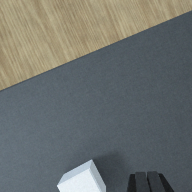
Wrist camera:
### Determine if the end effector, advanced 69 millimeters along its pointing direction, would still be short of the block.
no

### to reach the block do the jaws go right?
no

